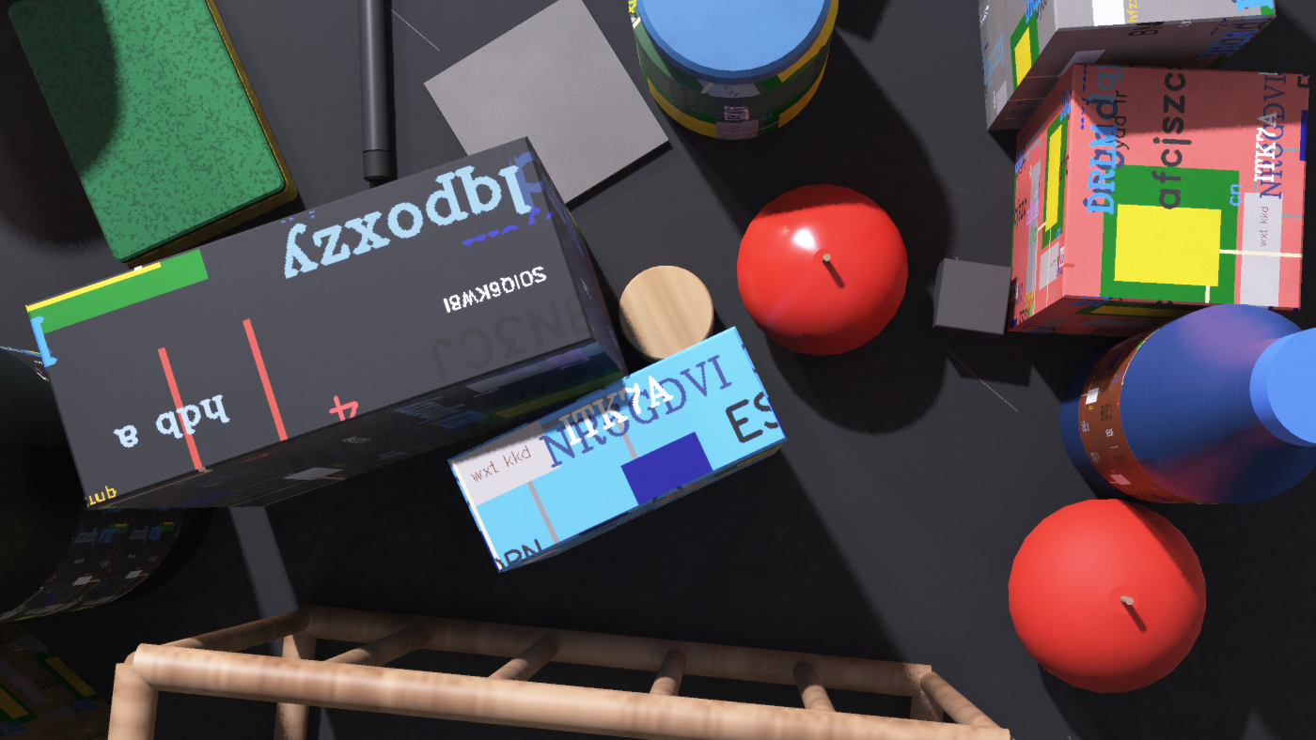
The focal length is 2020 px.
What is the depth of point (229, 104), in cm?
73.7
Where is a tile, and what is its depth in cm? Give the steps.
Position in the image: (551, 100)
Opposite edges: (500, 37), (593, 187)
Span in the image = √((593 - 500)² + (187 - 37)²) = 176 px
Physical span ≈ 6.7 cm
Distance = focal length × physical span / span in the image = 2020 × 6.7 / 176 = 76.9 cm
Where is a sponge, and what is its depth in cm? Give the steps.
Position in the image: (154, 119)
Opposite edges: (64, 141), (241, 64)
Span in the image = √((241 - 64)² + (141 - 64)²) = 193 px
Physical span ≈ 7.0 cm
Distance = focal length × physical span / span in the image = 2020 × 7.0 / 193 = 73.3 cm
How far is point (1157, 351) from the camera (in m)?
0.60
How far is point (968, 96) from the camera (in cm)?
75.4
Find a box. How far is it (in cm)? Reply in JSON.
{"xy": [330, 340], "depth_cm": 54.7}
